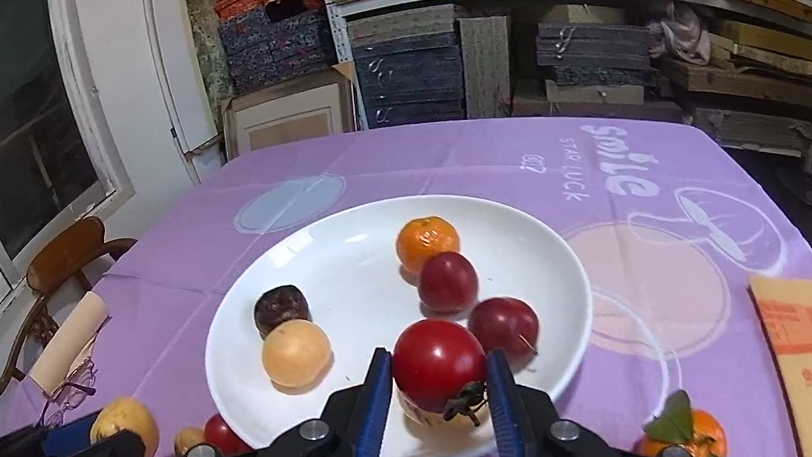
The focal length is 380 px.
1. Next, the distance between the tan round fruit at <295, 354> and the red tomato at <438, 356>. (in millimeters) Answer in JSON.
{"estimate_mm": 130}
2. Width across the red tomato at <438, 356>, please. (in millimeters) Answer in JSON.
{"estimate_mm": 29}
3. Please tell me whether the red tomato at <438, 356> or the tan round fruit at <295, 354> is farther from the camera. Answer in JSON.
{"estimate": "tan round fruit"}
4. How much distance separates the camera from the white plate at <343, 263>? (in millimeters) Answer in JSON.
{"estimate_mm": 321}
